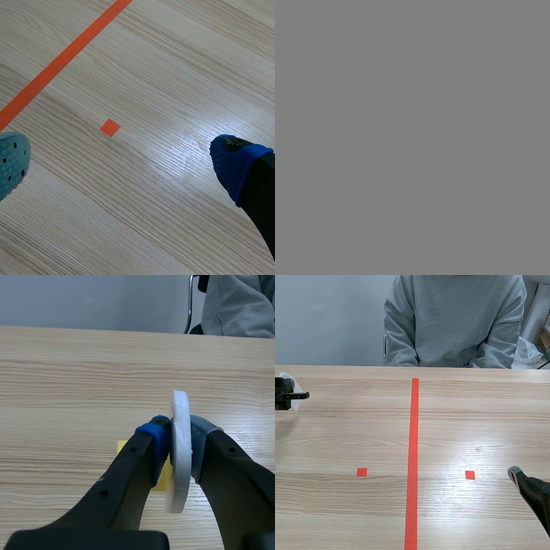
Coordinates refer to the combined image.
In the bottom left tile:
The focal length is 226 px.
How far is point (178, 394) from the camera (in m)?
0.114
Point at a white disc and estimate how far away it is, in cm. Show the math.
Position in the image: (180, 412)
Edges: (176, 512), (183, 391)
Size in the image = √((183 - 176)² + (512 - 391)²) = 121 px
True size ≈ 6.0 cm
Depth = focal length × true size / size in the image = 226 × 6.0 / 121 = 11.2 cm
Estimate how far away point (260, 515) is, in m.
0.066
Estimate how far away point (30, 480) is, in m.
0.204
